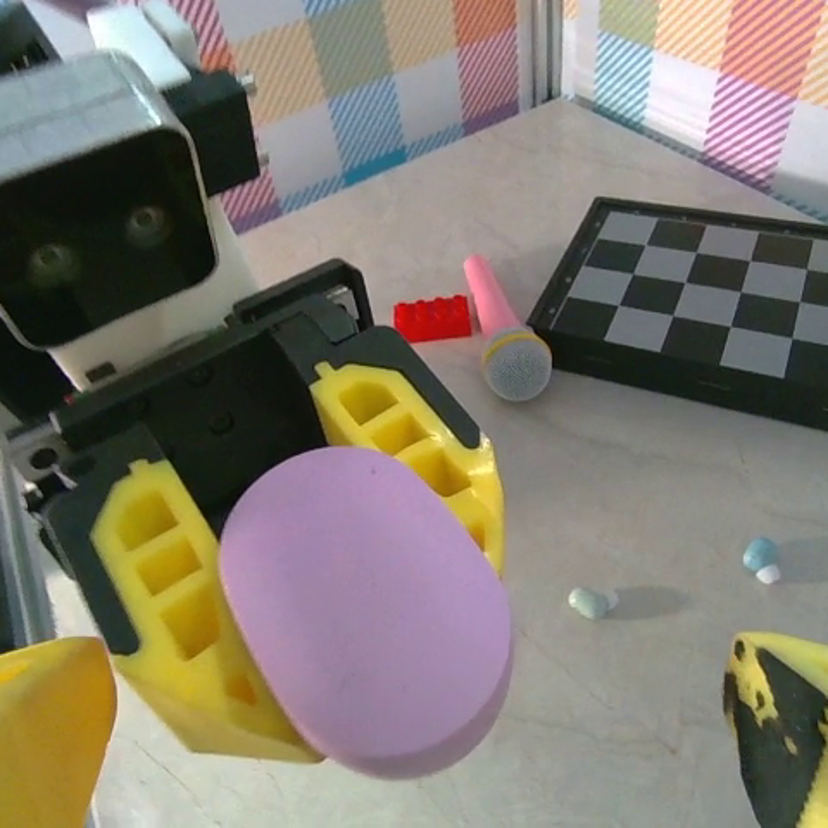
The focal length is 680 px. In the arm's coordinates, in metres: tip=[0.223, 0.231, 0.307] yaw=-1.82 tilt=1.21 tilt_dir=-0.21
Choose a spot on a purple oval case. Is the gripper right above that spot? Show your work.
Purple oval case: at (363, 614)
Going straight down, the gripper lands at: (421, 690)
Offset right in the image: about -0.009 m
Offset up in the image: about 0.011 m
Image right, in the arm's axes = (cos(yaw), sin(yaw)) = (cos(-1.82), sin(-1.82)) = (-0.247, -0.969)
Image up, in the arm's axes = (-sin(yaw), cos(yaw)) = (0.969, -0.247)
Move = offset right * image right + offset up * image up = -0.009 * (-0.247, -0.969) + 0.011 * (0.969, -0.247) = (0.013, 0.006) m
New position = tip + move = (0.223, 0.231) + (0.013, 0.006) = (0.236, 0.237) m
Distance to move = sqrt(0.013^2 + 0.006^2) = 0.014 m
Lined up (within 0.02 m)? 0.014 < 0.02, so yes
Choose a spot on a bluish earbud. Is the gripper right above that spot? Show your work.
Bluish earbud: at (761, 556)
Going straight down, the gripper lands at: (421, 690)
Offset right in the image: about 0.174 m
Offset up in the image: about 0.171 m
Image right, in the arm's axes = (cos(yaw), sin(yaw)) = (cos(-1.82), sin(-1.82)) = (-0.247, -0.969)
Image up, in the arm's axes = (-sin(yaw), cos(yaw)) = (0.969, -0.247)
Move = offset right * image right + offset up * image up = 0.174 * (-0.247, -0.969) + 0.171 * (0.969, -0.247) = (0.123, -0.211) m
New position = tip + move = (0.223, 0.231) + (0.123, -0.211) = (0.346, 0.020) m
Distance to move = sqrt(0.123^2 + (-0.211)^2) = 0.244 m
Lined up (within 0.02 m)? 0.244 >= 0.02, so no
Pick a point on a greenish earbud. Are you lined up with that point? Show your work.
Greenish earbud: at (590, 601)
Going straight down, the gripper lands at: (421, 690)
Offset right in the image: about 0.072 m
Offset up in the image: about 0.151 m
Image right, in the arm's axes = (cos(yaw), sin(yaw)) = (cos(-1.82), sin(-1.82)) = (-0.247, -0.969)
Image up, in the arm's axes = (-sin(yaw), cos(yaw)) = (0.969, -0.247)
Move = offset right * image right + offset up * image up = 0.072 * (-0.247, -0.969) + 0.151 * (0.969, -0.247) = (0.129, -0.107) m
New position = tip + move = (0.223, 0.231) + (0.129, -0.107) = (0.352, 0.124) m
Distance to move = sqrt(0.129^2 + (-0.107)^2) = 0.168 m
Lined up (within 0.02 m)? 0.168 >= 0.02, so no
